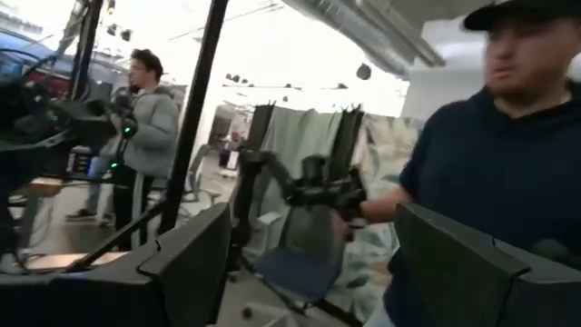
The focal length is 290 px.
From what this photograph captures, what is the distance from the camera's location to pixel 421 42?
3187mm

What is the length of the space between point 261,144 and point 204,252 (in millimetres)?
3556

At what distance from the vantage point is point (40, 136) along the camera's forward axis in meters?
0.413

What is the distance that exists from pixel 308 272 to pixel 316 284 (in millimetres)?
152

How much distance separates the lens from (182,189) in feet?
2.828

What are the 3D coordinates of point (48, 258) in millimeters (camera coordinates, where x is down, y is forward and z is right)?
(224, 704, -590)

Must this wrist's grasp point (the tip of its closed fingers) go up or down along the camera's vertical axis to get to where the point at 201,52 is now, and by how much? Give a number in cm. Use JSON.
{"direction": "up", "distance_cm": 33.2}

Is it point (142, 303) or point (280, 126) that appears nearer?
point (142, 303)

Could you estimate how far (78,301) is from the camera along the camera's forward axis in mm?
38

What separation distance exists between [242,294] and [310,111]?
204.9 cm

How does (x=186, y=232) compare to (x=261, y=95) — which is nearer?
(x=186, y=232)

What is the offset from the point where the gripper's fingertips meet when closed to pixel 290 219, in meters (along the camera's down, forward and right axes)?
(0.414, 2.282, -0.021)

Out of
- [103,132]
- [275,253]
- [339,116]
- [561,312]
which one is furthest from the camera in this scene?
[339,116]

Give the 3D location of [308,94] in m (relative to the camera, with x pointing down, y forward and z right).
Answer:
(-1.002, 4.099, 0.221)

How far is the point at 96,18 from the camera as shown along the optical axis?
175.9 centimetres

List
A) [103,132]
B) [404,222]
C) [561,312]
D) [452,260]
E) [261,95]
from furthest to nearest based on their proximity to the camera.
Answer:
1. [261,95]
2. [103,132]
3. [404,222]
4. [452,260]
5. [561,312]

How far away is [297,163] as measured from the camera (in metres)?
3.325

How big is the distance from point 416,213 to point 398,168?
7.651 ft

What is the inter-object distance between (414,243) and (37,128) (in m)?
0.514

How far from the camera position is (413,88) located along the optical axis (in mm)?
3633

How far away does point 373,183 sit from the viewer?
2.401 metres

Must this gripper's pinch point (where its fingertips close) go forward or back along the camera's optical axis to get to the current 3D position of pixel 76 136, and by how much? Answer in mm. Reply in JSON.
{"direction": "forward", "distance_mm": 284}

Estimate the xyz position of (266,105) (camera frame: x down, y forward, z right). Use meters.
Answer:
(-0.760, 3.721, -0.327)

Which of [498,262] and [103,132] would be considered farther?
[103,132]

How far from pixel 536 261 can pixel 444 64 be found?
3.978 metres

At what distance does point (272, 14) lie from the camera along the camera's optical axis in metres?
3.677

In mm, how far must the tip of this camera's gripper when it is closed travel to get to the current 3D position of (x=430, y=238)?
39
